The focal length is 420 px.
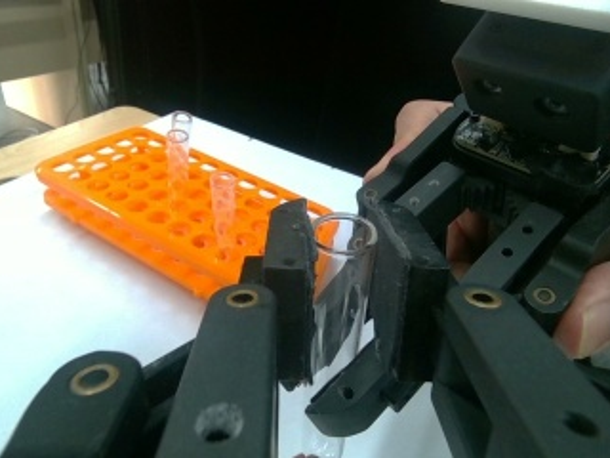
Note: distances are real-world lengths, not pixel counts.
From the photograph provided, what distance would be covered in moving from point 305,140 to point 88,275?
0.937m

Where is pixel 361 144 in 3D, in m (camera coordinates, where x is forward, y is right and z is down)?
(1.109, 0.150, -0.227)

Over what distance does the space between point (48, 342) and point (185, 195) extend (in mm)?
148

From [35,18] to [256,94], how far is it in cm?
90.3

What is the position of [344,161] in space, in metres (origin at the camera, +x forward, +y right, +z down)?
(1.168, 0.109, -0.190)

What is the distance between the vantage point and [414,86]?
3.187 ft

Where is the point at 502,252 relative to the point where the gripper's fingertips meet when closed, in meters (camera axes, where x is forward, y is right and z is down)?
(0.007, 0.049, 0.005)

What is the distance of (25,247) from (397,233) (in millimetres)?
354

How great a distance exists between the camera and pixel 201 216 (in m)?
0.336

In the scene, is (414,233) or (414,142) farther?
(414,142)

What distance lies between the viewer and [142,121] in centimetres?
59.6

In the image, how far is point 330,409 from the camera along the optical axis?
0.347 feet

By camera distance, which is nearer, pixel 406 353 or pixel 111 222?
pixel 406 353

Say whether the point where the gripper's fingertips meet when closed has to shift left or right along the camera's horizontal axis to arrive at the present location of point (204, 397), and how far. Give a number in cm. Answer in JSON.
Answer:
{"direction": "left", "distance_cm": 2.0}

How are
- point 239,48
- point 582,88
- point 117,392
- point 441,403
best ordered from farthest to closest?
point 239,48
point 582,88
point 441,403
point 117,392

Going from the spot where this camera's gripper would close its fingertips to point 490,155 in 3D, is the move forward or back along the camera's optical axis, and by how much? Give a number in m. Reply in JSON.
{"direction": "forward", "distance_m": 0.028}

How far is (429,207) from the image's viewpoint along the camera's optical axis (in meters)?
0.142

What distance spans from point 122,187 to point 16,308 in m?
0.118

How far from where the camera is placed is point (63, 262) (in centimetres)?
33.2

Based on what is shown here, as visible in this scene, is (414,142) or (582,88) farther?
(414,142)

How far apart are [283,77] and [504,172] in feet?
3.613

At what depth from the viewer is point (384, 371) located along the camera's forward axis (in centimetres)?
9.8

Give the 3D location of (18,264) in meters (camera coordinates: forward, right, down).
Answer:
(0.321, -0.228, 0.028)

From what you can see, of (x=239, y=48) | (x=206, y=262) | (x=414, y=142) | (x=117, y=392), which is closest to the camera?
(x=117, y=392)

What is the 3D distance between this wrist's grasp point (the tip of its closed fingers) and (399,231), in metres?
0.025

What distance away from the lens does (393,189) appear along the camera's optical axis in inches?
5.90

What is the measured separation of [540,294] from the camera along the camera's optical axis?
109mm
